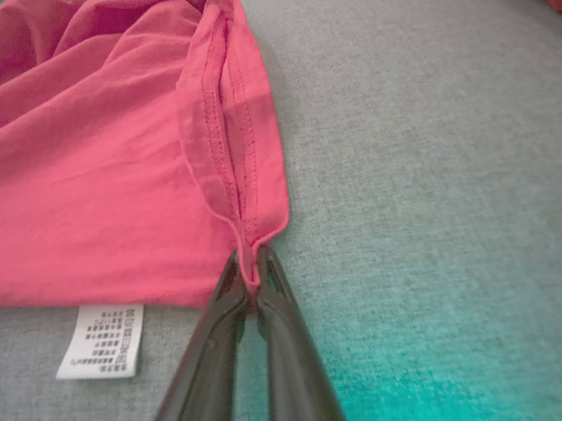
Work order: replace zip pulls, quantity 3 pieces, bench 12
1. Q: distance between point (231,65) and the white care label at (99,338) in millimetres?
About 130 millimeters, straight-line.
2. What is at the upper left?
It is a piece of pinkish-red fabric with stitched seams.
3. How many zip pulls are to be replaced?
The work order calls for 3 pieces.
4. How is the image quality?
Soft and slightly blurry, with a teal tint at lower right.
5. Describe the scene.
A pinkish-red piece of fabric lies on a grey surface, with a small white printed label sticking out from under its edge. Dark gripper fingers at the bottom are at the fabric's stitched corner. The surface takes on a teal tint toward the lower right.
